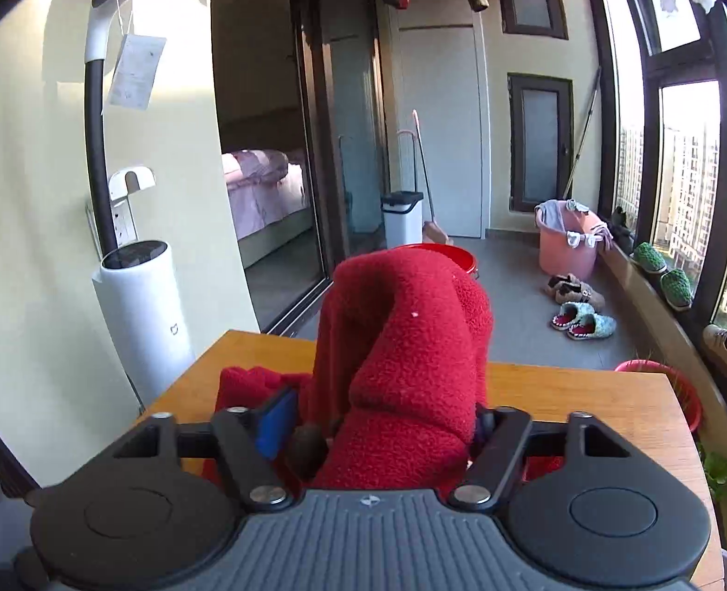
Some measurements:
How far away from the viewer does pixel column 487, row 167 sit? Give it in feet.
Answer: 6.8
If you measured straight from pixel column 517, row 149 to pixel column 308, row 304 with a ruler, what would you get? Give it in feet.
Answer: 5.4
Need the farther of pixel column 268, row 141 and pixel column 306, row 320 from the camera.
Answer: pixel column 268, row 141
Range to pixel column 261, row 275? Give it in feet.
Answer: 6.2
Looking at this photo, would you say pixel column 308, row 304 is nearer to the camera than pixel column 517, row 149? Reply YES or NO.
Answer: YES
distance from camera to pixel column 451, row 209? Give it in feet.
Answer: 7.4
